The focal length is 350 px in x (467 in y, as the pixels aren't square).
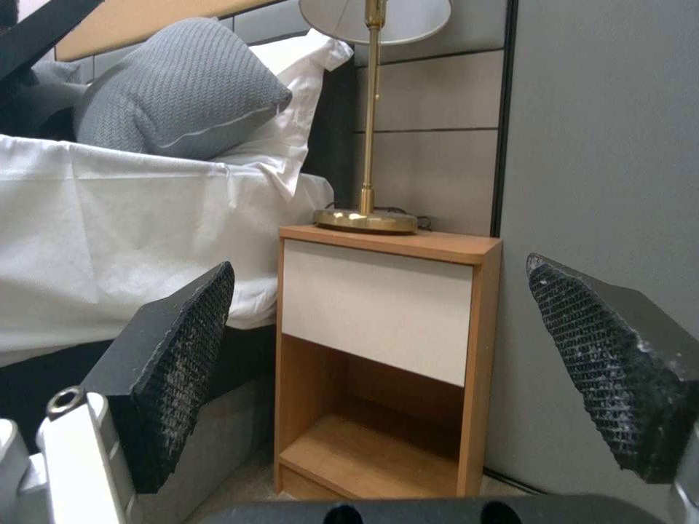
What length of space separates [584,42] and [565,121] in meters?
0.118

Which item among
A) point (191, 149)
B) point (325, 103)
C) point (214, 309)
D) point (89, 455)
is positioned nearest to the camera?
point (89, 455)

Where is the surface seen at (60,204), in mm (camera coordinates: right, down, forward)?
(-369, -55, 446)

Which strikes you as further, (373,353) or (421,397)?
(421,397)

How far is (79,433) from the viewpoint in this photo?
0.216 ft

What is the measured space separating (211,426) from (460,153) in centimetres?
73.0

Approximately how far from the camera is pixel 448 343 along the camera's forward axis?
618mm

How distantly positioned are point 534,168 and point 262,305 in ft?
2.083

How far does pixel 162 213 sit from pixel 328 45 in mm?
545

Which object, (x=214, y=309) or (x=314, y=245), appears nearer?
(x=214, y=309)

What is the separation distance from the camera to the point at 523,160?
80.0 centimetres

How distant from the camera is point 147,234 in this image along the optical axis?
54.8 cm

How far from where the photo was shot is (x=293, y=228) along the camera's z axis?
28.64 inches

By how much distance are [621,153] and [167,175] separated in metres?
0.861

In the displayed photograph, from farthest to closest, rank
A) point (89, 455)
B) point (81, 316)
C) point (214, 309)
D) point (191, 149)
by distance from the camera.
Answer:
point (191, 149)
point (81, 316)
point (214, 309)
point (89, 455)

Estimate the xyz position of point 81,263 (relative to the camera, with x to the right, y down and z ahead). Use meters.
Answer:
(-0.361, 0.002, 0.472)

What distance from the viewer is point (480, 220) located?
0.862 metres

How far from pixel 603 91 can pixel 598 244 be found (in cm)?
23.6

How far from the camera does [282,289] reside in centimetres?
74.7

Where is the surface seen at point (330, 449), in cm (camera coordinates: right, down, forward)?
(-4.9, 33.6, 84.8)

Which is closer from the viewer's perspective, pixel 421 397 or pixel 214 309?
pixel 214 309

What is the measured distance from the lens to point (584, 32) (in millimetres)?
724

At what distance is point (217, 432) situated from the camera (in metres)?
0.752
